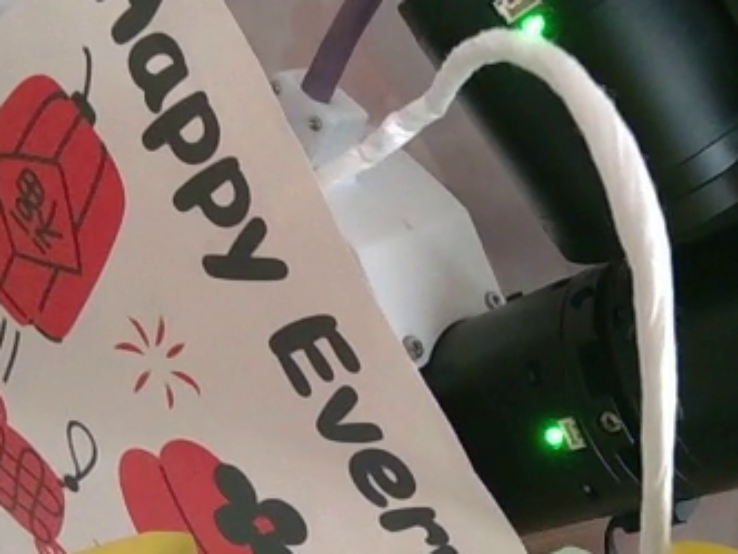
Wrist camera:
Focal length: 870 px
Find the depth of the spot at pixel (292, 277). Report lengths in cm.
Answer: 14.9
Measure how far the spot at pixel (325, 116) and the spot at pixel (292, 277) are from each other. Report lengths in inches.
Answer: 1.3
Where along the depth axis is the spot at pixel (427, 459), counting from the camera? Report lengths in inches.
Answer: 5.8
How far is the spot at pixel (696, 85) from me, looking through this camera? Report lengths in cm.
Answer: 13.5
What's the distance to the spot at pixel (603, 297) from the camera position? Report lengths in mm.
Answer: 164
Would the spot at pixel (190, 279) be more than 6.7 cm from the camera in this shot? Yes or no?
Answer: yes
